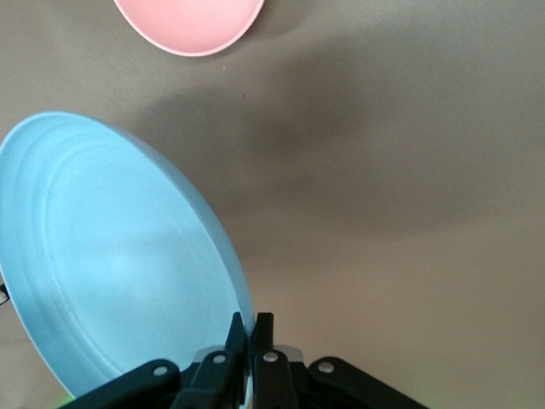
viewer distance to the plate @ <110, 258> = 20 cm
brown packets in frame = No
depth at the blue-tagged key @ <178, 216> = Blue-tagged key not visible
